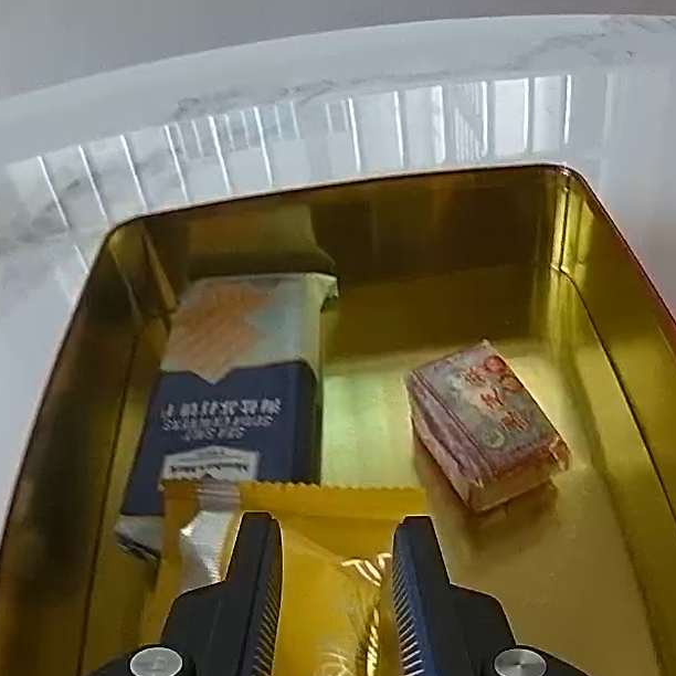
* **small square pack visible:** Y
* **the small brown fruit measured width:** Not visible
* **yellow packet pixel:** (329, 671)
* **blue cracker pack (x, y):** (235, 394)
